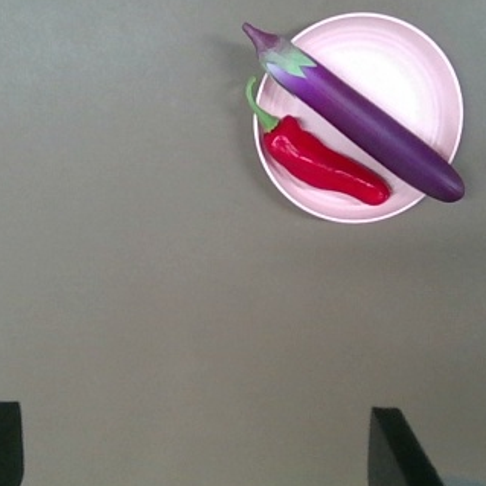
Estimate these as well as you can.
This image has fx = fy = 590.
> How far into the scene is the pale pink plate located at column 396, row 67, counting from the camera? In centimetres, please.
57.0 cm
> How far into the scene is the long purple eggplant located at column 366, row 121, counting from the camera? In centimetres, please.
53.0 cm
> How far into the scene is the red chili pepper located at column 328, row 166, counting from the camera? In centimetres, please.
55.9 cm
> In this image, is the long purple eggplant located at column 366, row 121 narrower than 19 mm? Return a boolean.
false
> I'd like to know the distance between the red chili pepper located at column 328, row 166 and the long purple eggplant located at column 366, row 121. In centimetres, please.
5.7 cm
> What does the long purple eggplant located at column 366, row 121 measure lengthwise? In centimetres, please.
24.6 cm
